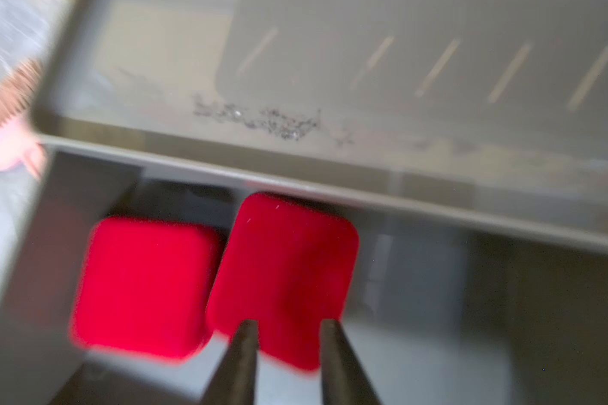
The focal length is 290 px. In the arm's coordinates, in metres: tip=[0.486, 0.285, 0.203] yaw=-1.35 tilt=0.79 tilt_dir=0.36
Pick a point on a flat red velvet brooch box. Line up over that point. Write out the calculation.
Flat red velvet brooch box: at (143, 290)
Where the gripper would land: (291, 325)
Gap right in the image ≈ -0.063 m
Gap up in the image ≈ 0.011 m
Image right, in the arm's axes = (cos(yaw), sin(yaw)) = (cos(-1.35), sin(-1.35)) = (0.219, -0.976)
Image up, in the arm's axes = (-sin(yaw), cos(yaw)) = (0.976, 0.219)
Move = gap right · image right + gap up · image up = -0.063 · (0.219, -0.976) + 0.011 · (0.976, 0.219) = (-0.003, 0.064) m
New position = tip + move = (0.486, 0.285) + (-0.003, 0.064) = (0.483, 0.349) m
Distance to move = √((-0.003)² + 0.064²) = 0.064 m
Lined up before the move (within 0.02 m)? 0.064 ≥ 0.02, so no
